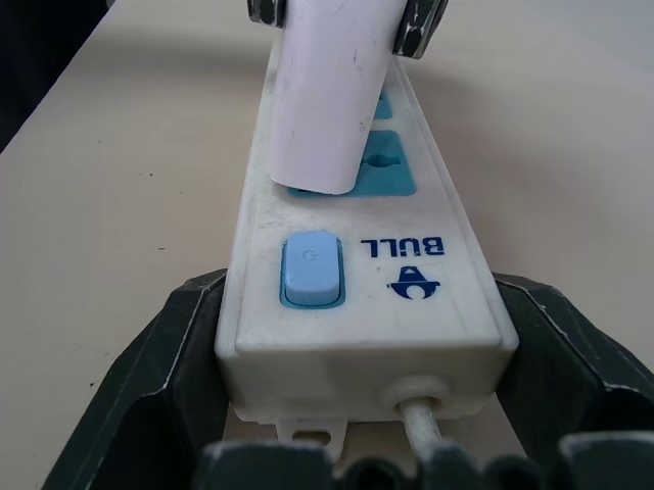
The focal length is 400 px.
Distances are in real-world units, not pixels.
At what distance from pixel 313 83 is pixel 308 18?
1.2 centimetres

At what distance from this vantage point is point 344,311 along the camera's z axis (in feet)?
0.245

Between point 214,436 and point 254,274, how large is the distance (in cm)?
3.0

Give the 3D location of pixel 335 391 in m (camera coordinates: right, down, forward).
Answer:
(0.003, 0.028, 0.077)

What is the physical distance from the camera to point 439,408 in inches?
3.26

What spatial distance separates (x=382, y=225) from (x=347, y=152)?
1.8 centimetres

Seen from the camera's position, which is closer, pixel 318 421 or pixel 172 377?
pixel 172 377

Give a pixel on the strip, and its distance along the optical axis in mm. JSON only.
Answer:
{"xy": [363, 277], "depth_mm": 80}

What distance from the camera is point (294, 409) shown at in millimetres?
80

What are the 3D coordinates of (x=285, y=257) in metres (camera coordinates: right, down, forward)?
(-0.007, 0.003, 0.081)

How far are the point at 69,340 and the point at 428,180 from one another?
104 mm

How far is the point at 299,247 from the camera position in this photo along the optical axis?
8.2cm

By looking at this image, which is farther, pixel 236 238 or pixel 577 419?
pixel 236 238

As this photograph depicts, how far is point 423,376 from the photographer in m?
0.075

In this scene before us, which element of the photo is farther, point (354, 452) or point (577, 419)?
point (354, 452)

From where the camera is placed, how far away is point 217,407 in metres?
0.073

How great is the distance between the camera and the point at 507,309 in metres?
0.078

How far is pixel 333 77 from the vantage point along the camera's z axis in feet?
0.271

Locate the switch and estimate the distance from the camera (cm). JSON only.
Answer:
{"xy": [310, 266], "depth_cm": 7.8}
